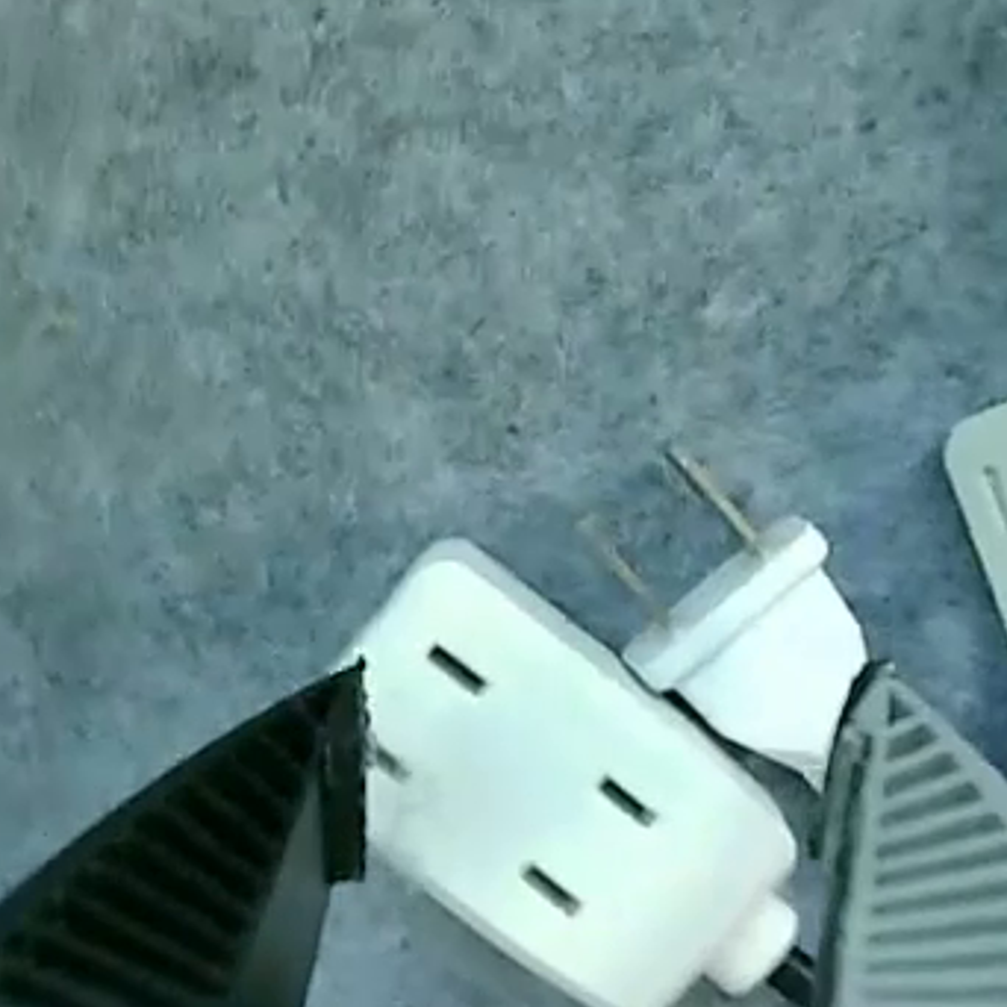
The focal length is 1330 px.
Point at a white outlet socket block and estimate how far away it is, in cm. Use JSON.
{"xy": [566, 811], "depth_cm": 13.7}
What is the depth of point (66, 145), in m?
0.151
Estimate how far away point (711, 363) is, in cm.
14.9
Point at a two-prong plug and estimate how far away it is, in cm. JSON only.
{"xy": [740, 610], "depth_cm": 13.9}
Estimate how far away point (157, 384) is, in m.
0.152
